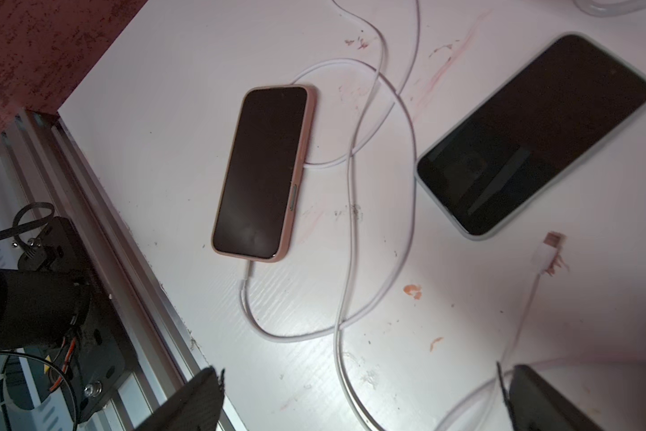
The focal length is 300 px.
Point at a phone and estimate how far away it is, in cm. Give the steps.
Position in the image: (551, 115)
Edge pixels: (497, 89), (567, 171)
Size in the image = sqrt((567 - 497)^2 + (171 - 89)^2) = 108 px
Actual size ≈ 7.3 cm
Distance = focal length * actual size / size in the image = 300 * 7.3 / 108 = 20.3 cm
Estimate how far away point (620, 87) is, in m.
0.197
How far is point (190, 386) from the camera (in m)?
0.082
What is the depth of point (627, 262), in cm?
18.3
